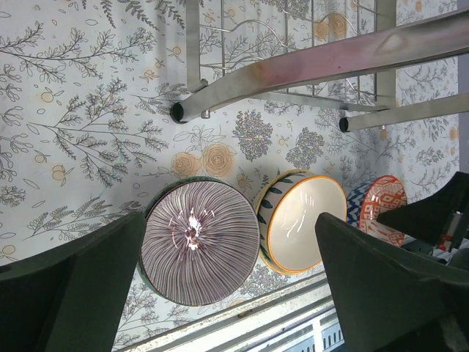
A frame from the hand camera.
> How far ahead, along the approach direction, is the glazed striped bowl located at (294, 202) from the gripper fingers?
0.113 metres
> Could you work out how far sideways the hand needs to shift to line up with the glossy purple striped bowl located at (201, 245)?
0.033 metres to the left
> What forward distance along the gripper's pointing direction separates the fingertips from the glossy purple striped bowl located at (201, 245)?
0.058 metres
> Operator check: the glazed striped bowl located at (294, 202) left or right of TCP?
Right
